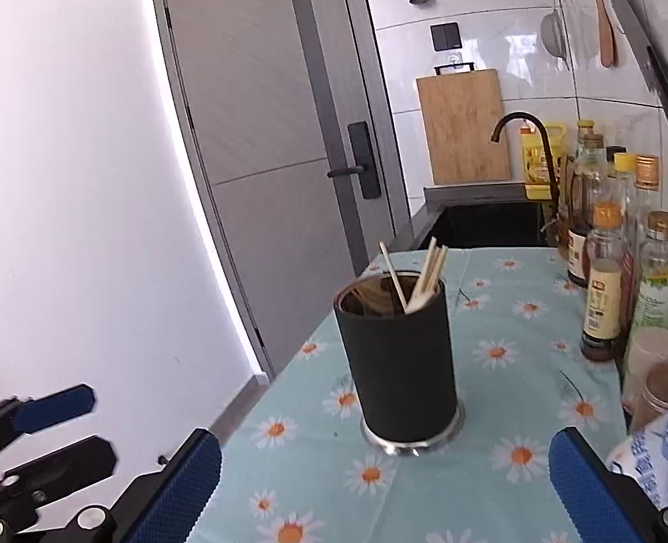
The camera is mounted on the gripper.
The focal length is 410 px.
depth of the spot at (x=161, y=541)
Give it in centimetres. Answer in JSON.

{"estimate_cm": 7}

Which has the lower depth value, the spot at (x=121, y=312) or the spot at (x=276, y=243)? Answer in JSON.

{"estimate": "spot at (x=121, y=312)"}

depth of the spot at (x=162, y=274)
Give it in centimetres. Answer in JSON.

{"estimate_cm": 165}

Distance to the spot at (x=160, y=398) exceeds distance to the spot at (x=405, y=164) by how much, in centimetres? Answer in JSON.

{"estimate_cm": 24}

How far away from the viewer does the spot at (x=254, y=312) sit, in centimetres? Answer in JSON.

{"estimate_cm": 196}

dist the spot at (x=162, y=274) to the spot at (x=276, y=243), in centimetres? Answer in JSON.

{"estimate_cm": 51}

